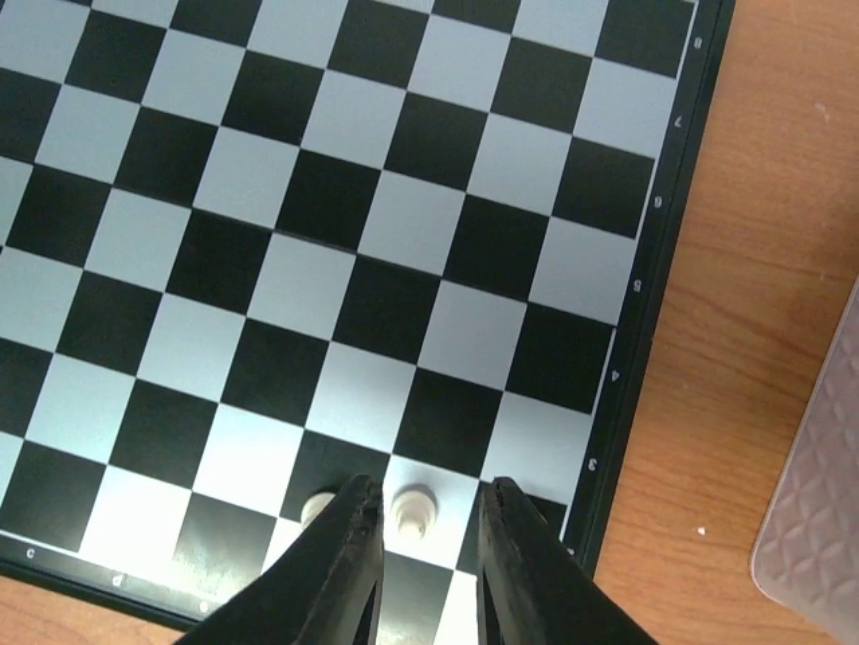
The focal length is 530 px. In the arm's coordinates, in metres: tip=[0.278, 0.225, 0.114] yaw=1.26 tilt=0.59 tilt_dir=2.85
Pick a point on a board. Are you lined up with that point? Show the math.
Board: pixel (329, 241)
Spot straight below the gripper: (441, 442)
Offset right in the image ≈ -0.040 m
Offset up in the image ≈ 0.071 m
Image right, in the arm's axes = (cos(yaw), sin(yaw)) = (cos(1.26), sin(1.26)) = (0.306, 0.952)
Image up, in the arm's axes = (-sin(yaw), cos(yaw)) = (-0.952, 0.306)
Move = offset right · image right + offset up · image up = -0.040 · (0.306, 0.952) + 0.071 · (-0.952, 0.306) = (-0.080, -0.016) m
Goal = tip + move = (0.278, 0.225) + (-0.080, -0.016) = (0.198, 0.209) m
Length of the move = √((-0.080)² + (-0.016)²) = 0.082 m
Lined up (within 0.02 m)? 0.082 ≥ 0.02, so no
